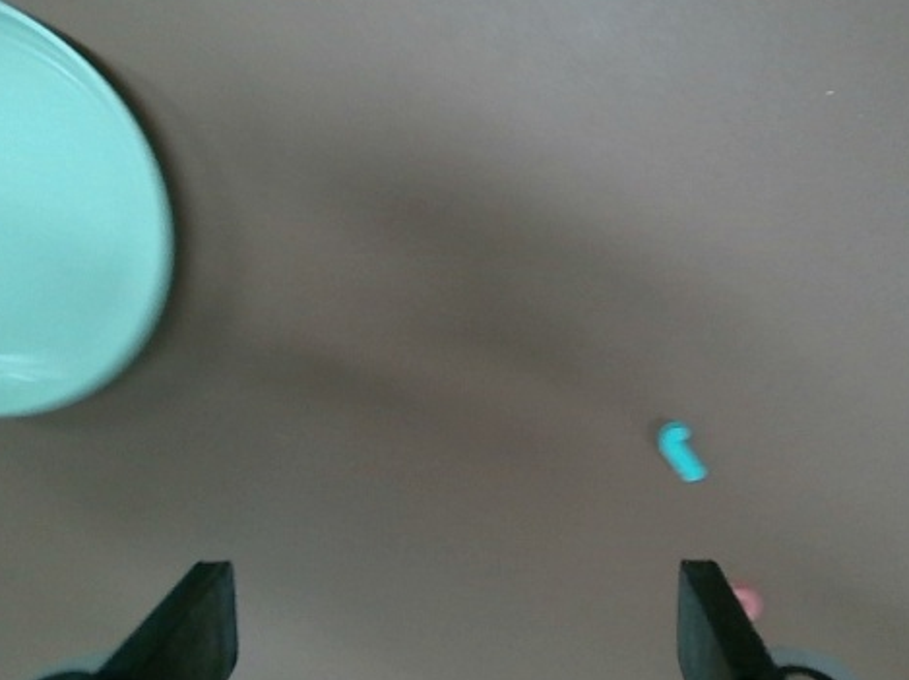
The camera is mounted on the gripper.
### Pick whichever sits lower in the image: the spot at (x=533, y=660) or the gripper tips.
In the image, the spot at (x=533, y=660) appears lower than the gripper tips.

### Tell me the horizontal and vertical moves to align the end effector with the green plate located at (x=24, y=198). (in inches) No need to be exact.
9 inches to the left and 4 inches up.

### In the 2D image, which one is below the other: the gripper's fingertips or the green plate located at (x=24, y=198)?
In the 2D image, the gripper's fingertips are below the green plate located at (x=24, y=198).

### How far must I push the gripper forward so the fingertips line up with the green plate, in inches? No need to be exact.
Close to 8 inches.

